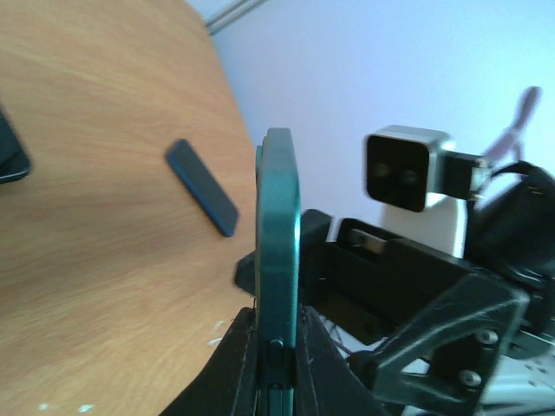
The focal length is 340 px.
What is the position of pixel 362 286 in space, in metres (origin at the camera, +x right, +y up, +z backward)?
(0.053, -0.050, -0.207)

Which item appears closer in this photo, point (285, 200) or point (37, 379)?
point (285, 200)

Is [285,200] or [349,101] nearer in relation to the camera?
[285,200]

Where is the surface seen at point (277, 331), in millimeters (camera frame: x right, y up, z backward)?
(0, -27, -72)

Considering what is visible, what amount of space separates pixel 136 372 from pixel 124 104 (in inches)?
11.47

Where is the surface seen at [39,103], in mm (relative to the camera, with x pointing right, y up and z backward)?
(-204, 88, -291)

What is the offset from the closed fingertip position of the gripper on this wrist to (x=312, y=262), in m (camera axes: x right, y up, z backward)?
(0.023, -0.002, -0.121)

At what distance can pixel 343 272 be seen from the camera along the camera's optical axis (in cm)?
21.7

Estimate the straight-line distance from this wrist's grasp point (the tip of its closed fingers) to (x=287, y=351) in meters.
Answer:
0.022

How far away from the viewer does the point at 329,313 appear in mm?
219

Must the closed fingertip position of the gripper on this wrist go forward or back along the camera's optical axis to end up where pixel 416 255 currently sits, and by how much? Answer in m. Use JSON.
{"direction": "forward", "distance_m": 0.088}

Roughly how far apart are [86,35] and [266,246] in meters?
0.431

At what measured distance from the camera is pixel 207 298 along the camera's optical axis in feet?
1.306

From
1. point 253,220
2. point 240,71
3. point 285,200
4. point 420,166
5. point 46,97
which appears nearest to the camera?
point 285,200

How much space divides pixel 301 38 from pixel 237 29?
0.544 ft

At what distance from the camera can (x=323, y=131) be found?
2.470 feet

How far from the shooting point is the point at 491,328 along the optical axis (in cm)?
14.6

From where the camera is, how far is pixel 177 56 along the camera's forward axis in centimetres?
58.3

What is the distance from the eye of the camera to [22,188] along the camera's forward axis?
249mm

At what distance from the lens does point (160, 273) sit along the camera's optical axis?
13.55 inches

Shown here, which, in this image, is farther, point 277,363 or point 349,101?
point 349,101

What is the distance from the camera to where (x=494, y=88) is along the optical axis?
643 mm

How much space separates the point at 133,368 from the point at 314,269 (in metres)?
0.176

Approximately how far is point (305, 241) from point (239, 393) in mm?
154

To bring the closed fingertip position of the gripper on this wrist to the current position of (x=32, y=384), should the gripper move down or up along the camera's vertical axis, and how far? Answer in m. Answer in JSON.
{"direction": "down", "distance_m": 0.076}

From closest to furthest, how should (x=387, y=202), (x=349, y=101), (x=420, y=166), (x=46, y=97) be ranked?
(x=420, y=166) → (x=387, y=202) → (x=46, y=97) → (x=349, y=101)

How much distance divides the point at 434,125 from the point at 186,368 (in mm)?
629
